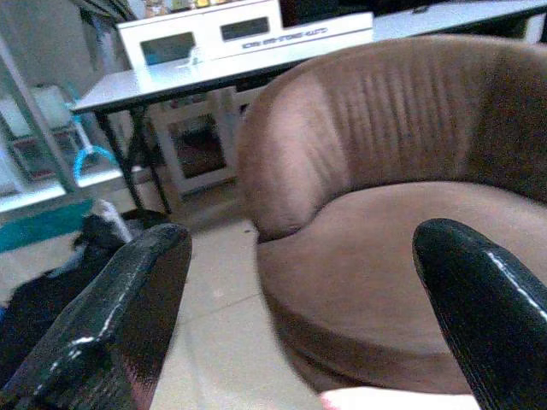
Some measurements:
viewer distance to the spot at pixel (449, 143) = 0.892 metres.
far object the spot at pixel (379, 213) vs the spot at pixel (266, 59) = The spot at pixel (266, 59).
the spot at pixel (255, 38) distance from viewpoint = 1.292 metres.
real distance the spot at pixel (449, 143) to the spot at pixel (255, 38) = 0.803 metres.
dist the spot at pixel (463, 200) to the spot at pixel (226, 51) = 0.964 metres.
